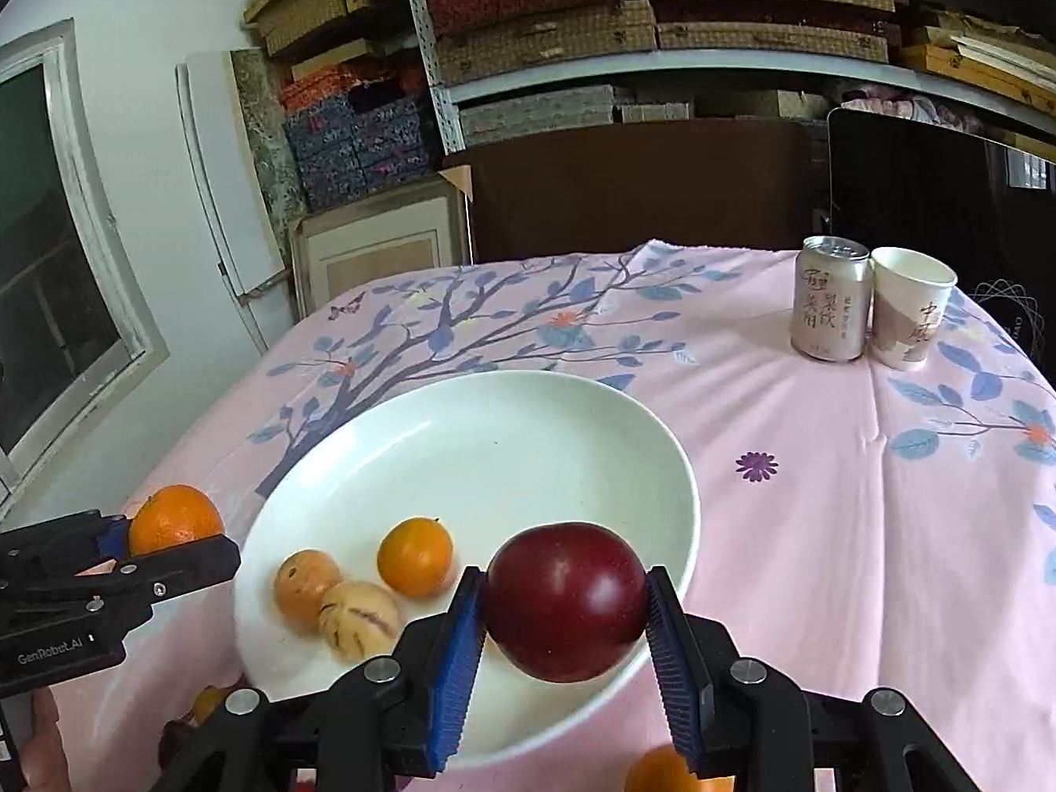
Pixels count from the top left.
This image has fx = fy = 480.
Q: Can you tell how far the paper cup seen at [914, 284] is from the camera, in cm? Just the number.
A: 26.1
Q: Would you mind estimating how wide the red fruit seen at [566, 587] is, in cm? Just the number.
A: 3.8
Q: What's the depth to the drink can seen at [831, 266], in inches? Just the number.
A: 11.5
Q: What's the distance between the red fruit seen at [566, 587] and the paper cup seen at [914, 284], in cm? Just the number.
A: 33.1
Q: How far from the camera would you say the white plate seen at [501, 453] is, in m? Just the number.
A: 0.304
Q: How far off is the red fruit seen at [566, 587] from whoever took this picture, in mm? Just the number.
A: 98
